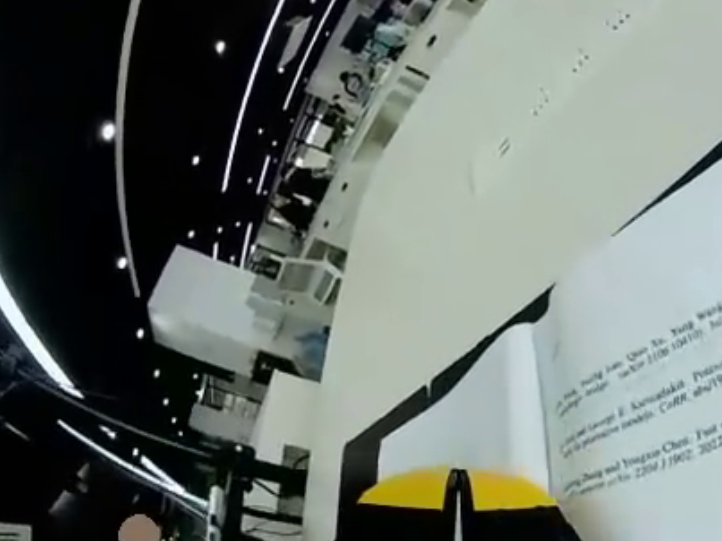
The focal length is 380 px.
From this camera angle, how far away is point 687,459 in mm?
54

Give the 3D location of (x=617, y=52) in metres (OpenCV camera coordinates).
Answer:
(0.135, -0.132, 0.153)

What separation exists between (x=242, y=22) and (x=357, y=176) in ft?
10.168

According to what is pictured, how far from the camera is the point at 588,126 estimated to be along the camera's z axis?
0.530 ft

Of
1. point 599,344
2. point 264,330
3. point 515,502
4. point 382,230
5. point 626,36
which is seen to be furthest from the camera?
point 264,330

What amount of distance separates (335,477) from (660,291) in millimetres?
374

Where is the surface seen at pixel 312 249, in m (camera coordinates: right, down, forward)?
(-0.419, -0.178, 3.235)

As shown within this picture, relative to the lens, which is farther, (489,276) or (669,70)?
(489,276)

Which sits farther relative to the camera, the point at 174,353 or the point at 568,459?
the point at 174,353

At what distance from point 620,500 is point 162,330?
16.682 feet

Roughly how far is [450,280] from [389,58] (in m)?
5.651

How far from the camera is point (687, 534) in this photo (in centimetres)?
4.4

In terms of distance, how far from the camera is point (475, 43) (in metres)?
0.494

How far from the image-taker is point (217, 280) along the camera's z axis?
4.474 meters

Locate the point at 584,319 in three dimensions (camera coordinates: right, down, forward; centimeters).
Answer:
(7.3, 1.5, 10.7)

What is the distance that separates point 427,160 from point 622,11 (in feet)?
1.030

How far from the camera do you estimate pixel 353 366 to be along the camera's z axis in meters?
0.432

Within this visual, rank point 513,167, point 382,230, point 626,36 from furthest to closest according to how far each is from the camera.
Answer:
point 382,230, point 513,167, point 626,36

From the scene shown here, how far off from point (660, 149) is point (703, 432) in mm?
110

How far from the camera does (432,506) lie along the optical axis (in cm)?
7.6

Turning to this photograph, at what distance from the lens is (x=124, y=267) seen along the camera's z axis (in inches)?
139.04

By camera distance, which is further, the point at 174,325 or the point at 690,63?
the point at 174,325

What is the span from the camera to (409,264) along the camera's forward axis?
365 millimetres
